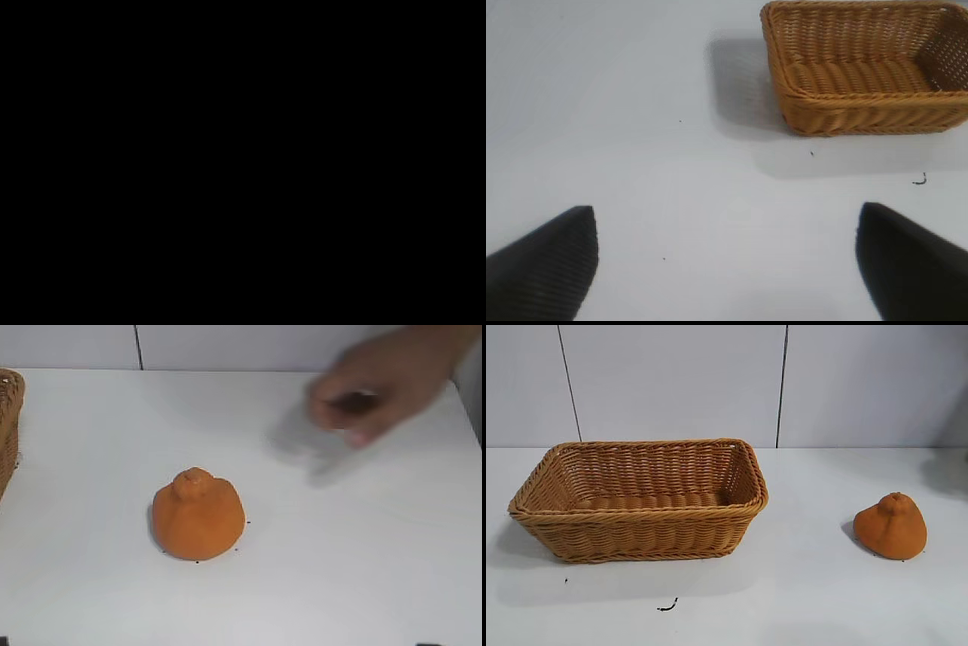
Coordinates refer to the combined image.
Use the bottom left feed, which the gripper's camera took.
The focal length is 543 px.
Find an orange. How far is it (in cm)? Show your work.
Location: (198, 516)
Endpoints: (160, 546), (233, 488)
Size in the image = √((233 − 160)² + (546 − 488)²) = 93 px
Actual size ≈ 8.1 cm
Distance = focal length × actual size ÷ size in the image = 543 × 8.1 ÷ 93 = 47.3 cm
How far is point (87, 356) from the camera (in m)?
0.702
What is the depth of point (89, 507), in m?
0.519
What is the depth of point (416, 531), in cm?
49.7
